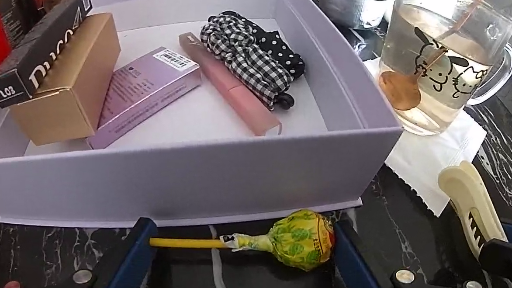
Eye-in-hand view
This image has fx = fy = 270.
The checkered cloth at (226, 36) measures 0.9 in across.
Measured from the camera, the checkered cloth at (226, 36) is 6.9 in away.
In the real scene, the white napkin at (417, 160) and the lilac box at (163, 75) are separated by 7.0 in, point to point.
